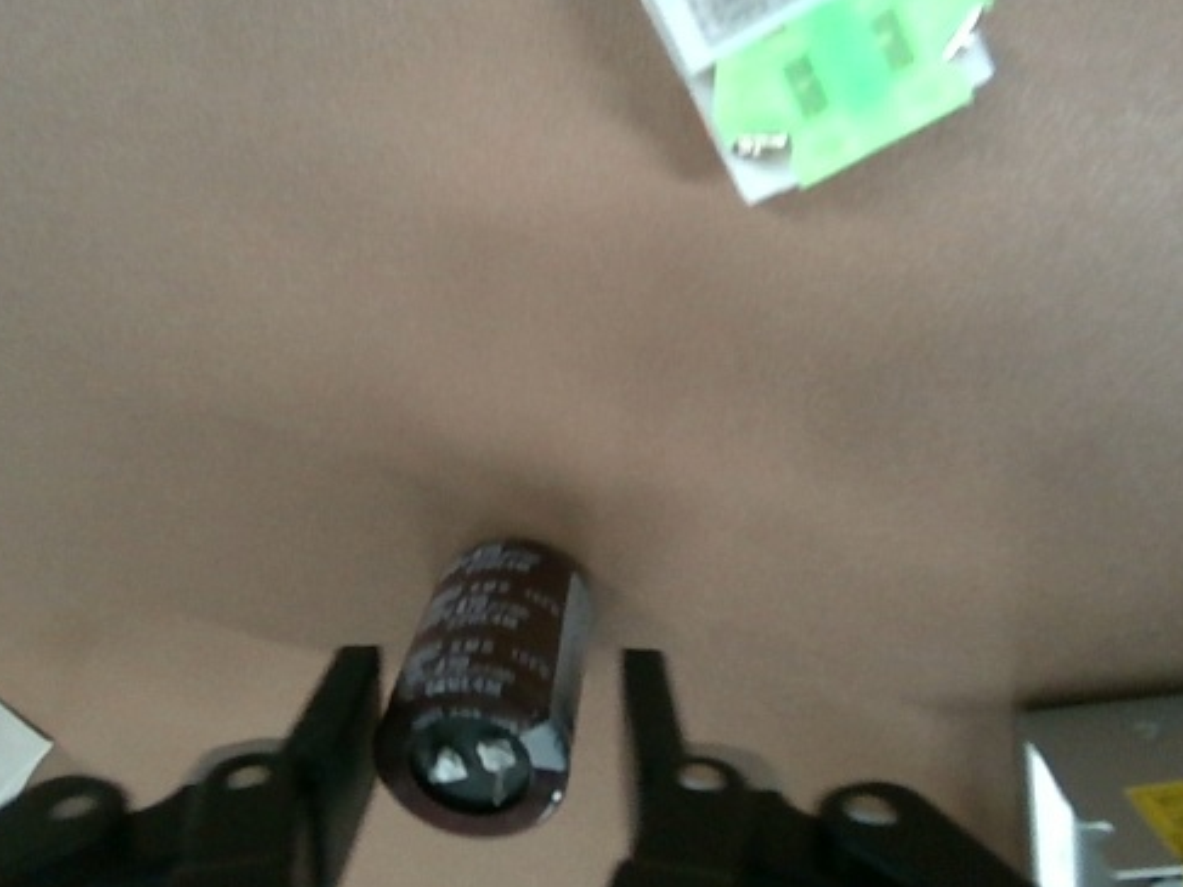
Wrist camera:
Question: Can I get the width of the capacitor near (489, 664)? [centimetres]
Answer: About 2.8 centimetres across.

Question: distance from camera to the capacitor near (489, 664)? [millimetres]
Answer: Its depth is about 138 millimetres.

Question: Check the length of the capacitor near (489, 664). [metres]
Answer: 0.049 metres, roughly.

